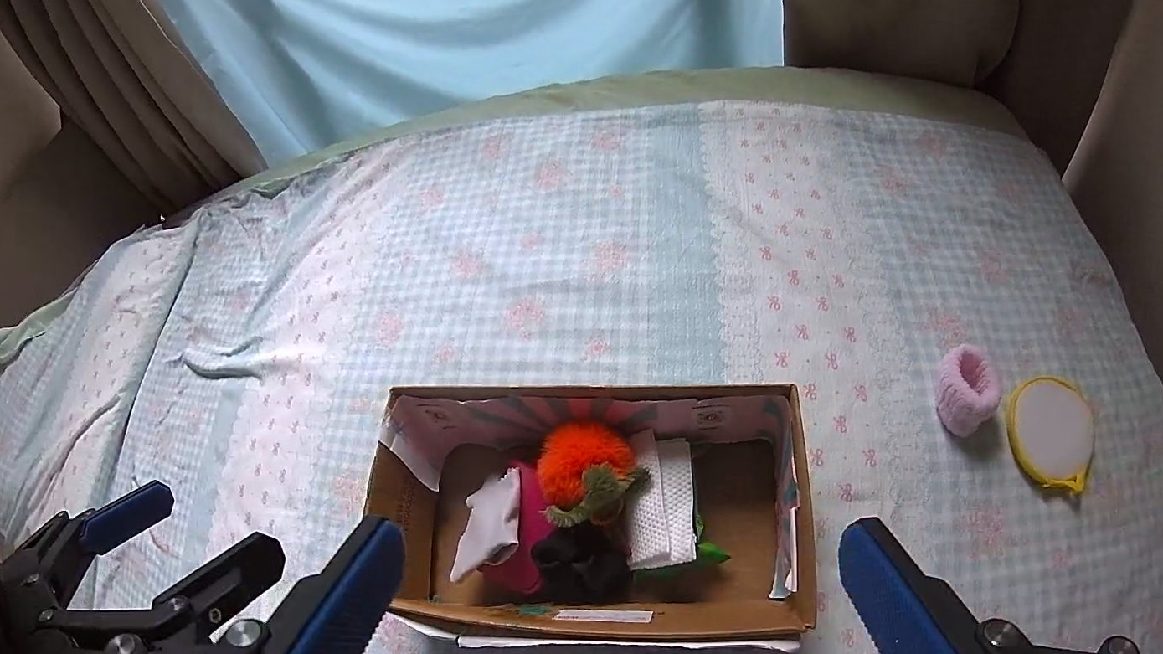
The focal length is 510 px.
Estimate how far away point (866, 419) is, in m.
0.412
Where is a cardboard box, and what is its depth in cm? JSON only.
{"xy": [443, 440], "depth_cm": 43.8}
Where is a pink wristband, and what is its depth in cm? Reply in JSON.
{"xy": [969, 383], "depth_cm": 37.6}
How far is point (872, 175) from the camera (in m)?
0.528
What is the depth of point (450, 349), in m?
0.518
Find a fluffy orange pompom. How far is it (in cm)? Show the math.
Location: (583, 444)
Opposite edges: (539, 482), (620, 434)
Span in pixels = sqrt((620 - 539)^2 + (482 - 434)^2) = 94 px
Physical span: about 6.8 cm
Depth = focal length * physical span / span in pixels = 510 * 6.8 / 94 = 36.9 cm
